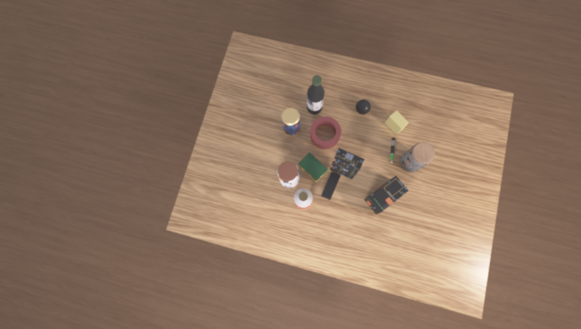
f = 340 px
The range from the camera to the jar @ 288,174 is 109 cm.
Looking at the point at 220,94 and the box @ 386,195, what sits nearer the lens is the box @ 386,195.
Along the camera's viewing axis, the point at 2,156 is 208 cm out.
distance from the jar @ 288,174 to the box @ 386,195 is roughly 34 cm
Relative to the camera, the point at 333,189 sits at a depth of 119 cm.
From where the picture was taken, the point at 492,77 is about 207 cm away.
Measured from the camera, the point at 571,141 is 197 cm away.
